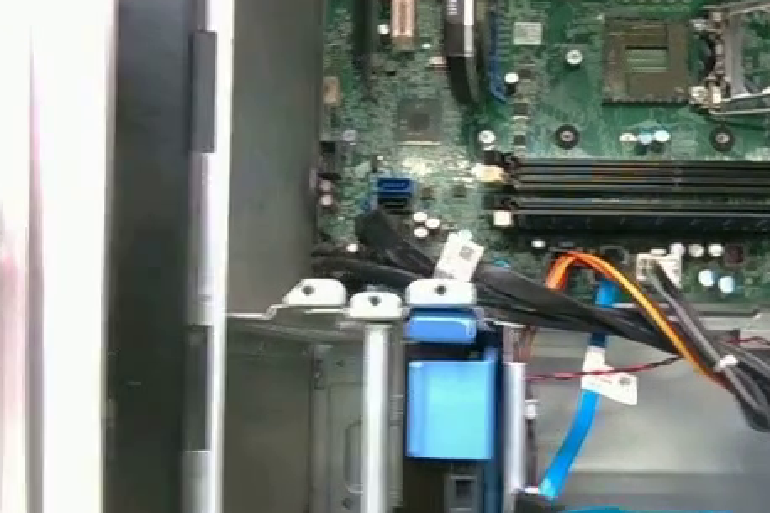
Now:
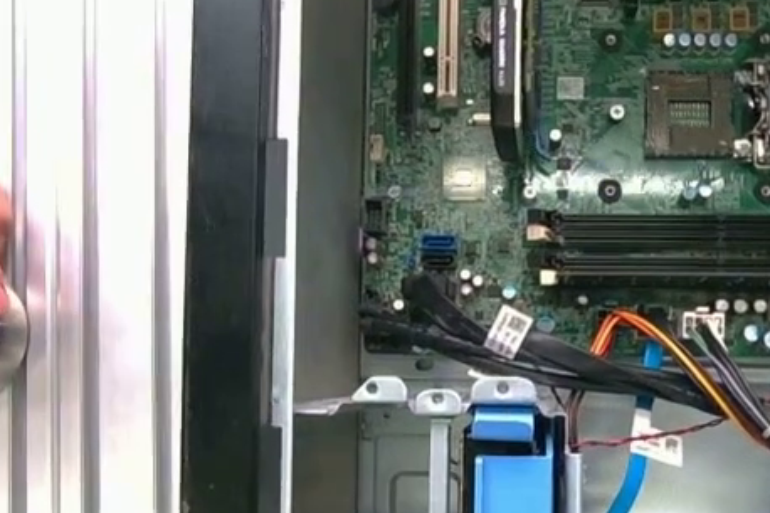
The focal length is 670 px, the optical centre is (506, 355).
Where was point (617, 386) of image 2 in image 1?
[571, 321]
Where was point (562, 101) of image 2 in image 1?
[519, 47]
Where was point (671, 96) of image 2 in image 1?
[629, 42]
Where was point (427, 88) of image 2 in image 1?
[383, 29]
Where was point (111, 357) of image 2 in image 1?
[57, 306]
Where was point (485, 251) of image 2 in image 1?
[440, 196]
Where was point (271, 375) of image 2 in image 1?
[198, 272]
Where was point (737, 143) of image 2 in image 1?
[693, 90]
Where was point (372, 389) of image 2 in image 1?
[308, 291]
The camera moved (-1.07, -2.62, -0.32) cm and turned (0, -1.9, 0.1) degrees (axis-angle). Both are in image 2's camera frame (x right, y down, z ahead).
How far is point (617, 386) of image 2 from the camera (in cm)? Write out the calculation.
In image 1: (571, 321)
Lens distortion: small
With the camera's turn undone = (571, 321) rotated by (0, 1.9, -0.1) degrees = (593, 321)
Parallax in y = 321 - 386 = -65 px
Pixels from centre = 321 - 355 = -34 px
Depth = (focal length * move down - pixels from centre * move ahead) / parallax = (670 * (-2.62) - (-34) * (-0.32)) / (-65) = (-1755.4 - 10.88) / (-65) = -1766.28 / (-65) = 27.2 cm
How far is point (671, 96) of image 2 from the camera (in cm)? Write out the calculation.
In image 1: (629, 42)
Lens distortion: small
With the camera's turn undone = (629, 42) rotated by (0, 1.9, -0.1) degrees = (652, 40)
Parallax in y = 40 - 96 = -56 px
Pixels from centre = 40 - 355 = -315 px
Depth = (focal length * move down - pixels from centre * move ahead) / parallax = (670 * (-2.62) - (-315) * (-0.32)) / (-56) = (-1755.4 - 100.8) / (-56) = -1856.2 / (-56) = 33.1 cm
